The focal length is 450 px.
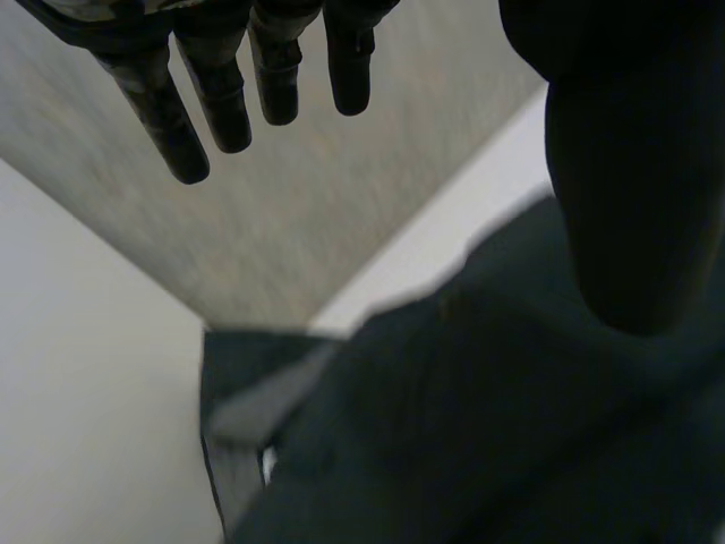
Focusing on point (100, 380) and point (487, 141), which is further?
point (487, 141)

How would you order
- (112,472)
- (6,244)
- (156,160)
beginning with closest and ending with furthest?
(112,472)
(6,244)
(156,160)

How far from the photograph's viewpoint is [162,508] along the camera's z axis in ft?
1.02

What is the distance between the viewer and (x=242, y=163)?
520 mm

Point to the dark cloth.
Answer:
[510, 421]

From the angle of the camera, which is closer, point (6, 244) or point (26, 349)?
point (26, 349)

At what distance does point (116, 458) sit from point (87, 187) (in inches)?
12.59

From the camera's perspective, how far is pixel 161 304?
1.633 feet

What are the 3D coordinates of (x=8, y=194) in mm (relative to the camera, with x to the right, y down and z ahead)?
(-347, -80, 431)

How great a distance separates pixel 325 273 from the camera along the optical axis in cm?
57.6

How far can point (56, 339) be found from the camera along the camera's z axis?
1.130 feet

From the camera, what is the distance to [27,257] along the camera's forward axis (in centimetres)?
38.7

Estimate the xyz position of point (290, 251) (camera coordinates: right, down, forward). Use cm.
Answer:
(-9.2, -3.1, 55.9)

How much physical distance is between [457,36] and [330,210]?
259 mm

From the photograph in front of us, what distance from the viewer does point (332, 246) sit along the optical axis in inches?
22.37

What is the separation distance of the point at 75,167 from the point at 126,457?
334mm

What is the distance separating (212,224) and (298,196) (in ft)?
0.35

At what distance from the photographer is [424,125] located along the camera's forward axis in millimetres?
552
